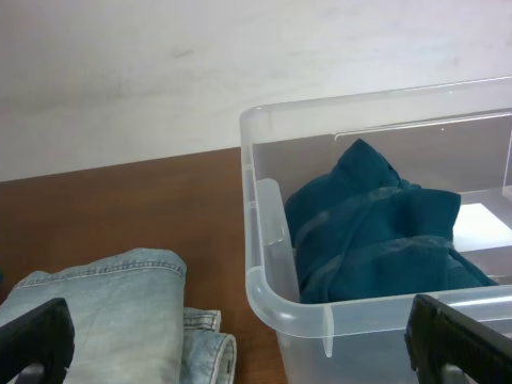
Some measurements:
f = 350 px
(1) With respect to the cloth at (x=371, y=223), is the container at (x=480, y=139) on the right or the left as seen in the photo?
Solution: Right
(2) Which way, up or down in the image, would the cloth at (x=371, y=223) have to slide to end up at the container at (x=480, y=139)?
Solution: Up
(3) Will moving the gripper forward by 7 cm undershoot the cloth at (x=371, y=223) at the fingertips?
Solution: Yes
